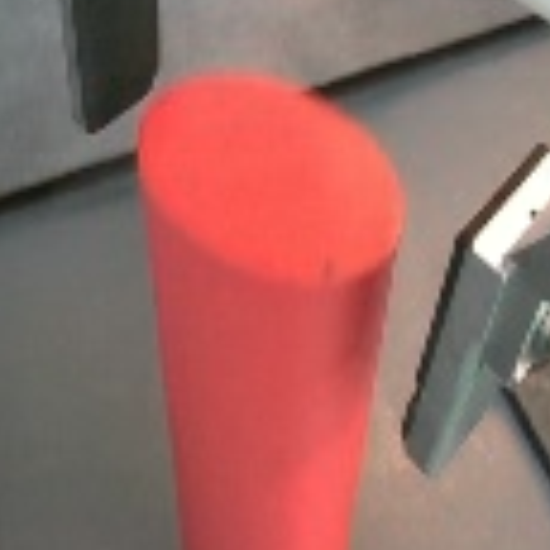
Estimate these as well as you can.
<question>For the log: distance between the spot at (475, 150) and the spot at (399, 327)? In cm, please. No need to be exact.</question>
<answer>Somewhere around 9 cm.</answer>
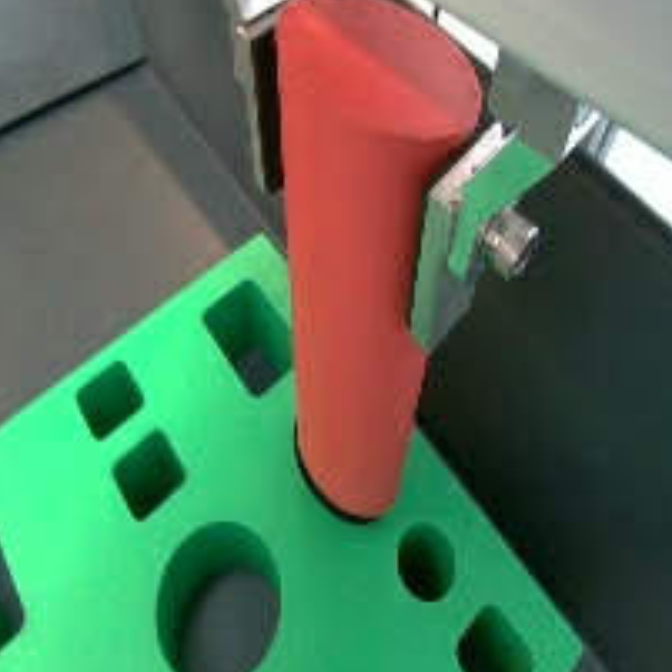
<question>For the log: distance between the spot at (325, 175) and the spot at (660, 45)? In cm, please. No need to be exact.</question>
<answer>Somewhere around 8 cm.</answer>
